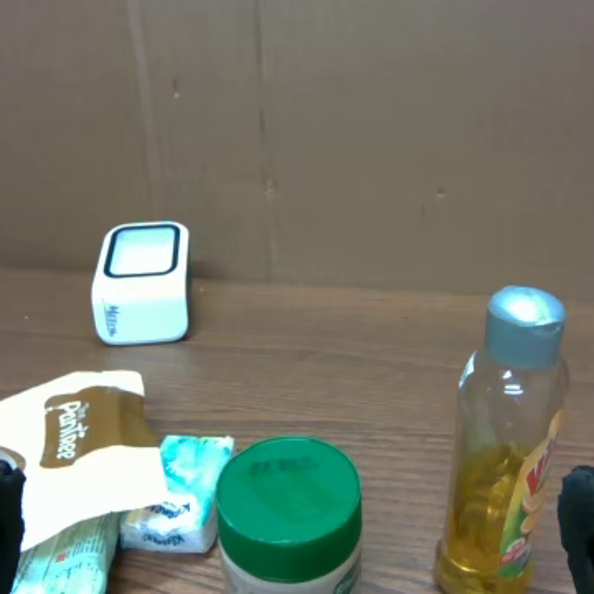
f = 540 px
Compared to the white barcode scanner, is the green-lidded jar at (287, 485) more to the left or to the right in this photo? right
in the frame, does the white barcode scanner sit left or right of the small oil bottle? left
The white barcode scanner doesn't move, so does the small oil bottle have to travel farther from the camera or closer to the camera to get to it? farther
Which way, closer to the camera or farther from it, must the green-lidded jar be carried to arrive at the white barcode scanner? farther
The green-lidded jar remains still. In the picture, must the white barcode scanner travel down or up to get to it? down
